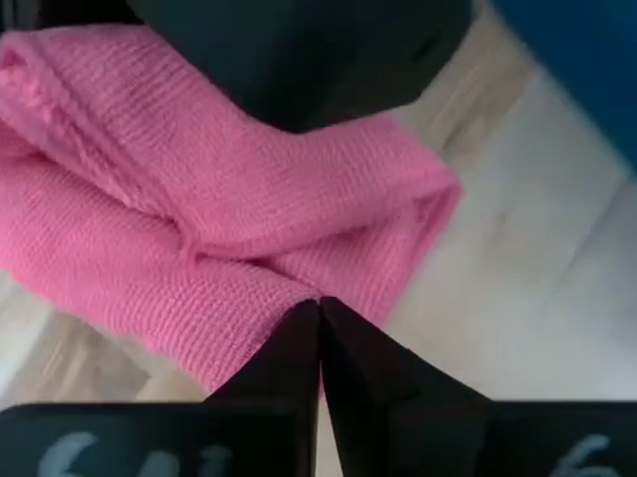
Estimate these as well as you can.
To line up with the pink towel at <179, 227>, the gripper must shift left.
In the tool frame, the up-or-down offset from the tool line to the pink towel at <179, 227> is 0.020 metres up.
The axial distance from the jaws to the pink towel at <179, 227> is 0.014 metres.
